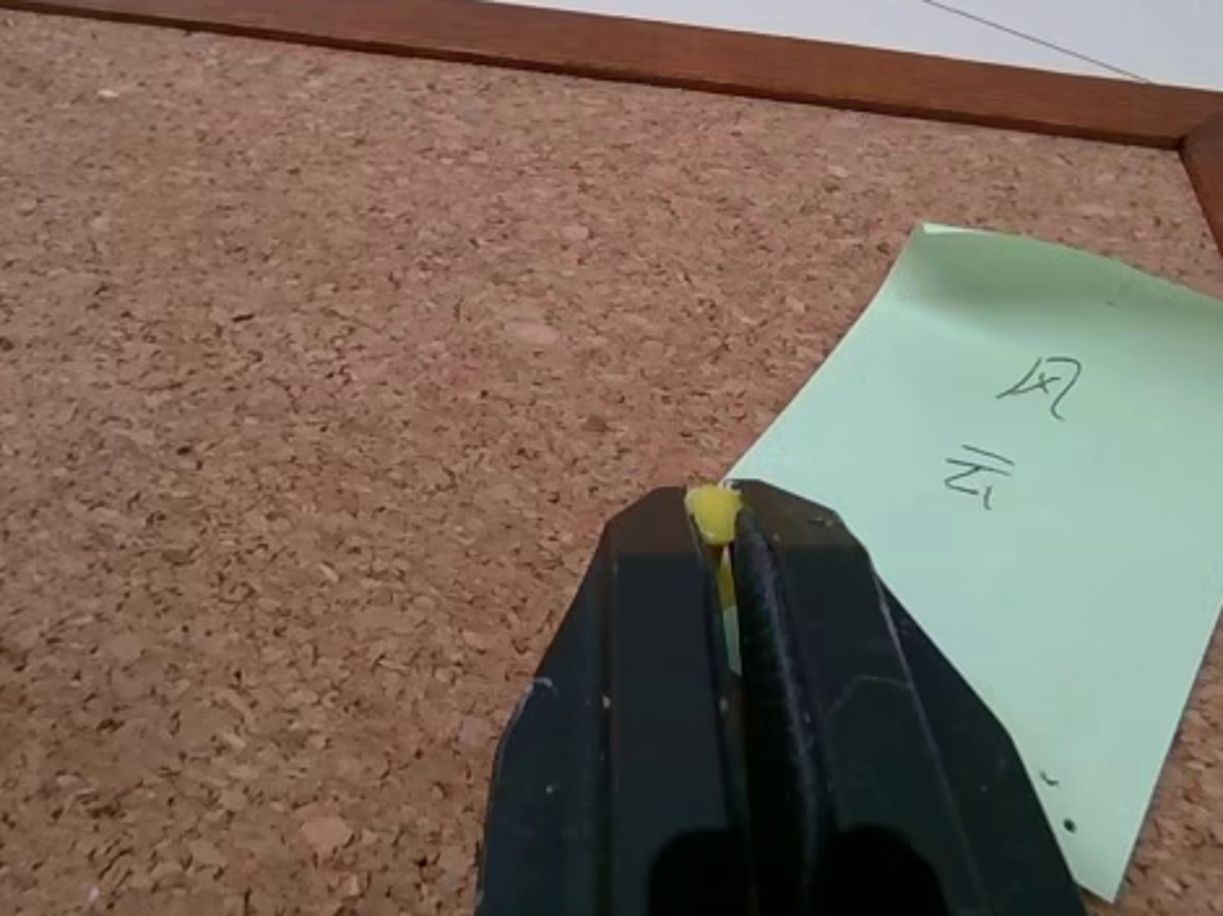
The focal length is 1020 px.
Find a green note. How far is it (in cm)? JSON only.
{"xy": [1049, 433], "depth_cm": 12.1}
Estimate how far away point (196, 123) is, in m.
0.15
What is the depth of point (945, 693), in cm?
7.1
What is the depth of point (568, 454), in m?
0.12
